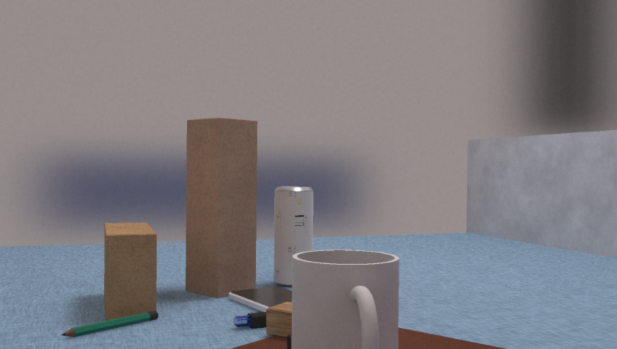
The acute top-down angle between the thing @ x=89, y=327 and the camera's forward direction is 40°.
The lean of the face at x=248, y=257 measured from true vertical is 0°.
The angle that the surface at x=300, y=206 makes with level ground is 90°.
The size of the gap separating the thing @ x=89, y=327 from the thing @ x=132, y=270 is 5mm.
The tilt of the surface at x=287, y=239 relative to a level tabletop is 90°.
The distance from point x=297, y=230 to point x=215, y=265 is 126mm.
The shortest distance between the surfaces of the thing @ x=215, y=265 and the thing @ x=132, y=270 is 49mm.
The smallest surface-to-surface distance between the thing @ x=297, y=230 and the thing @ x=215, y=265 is 43mm.
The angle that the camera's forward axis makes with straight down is 89°.
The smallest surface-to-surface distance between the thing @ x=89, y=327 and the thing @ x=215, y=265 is 117mm.
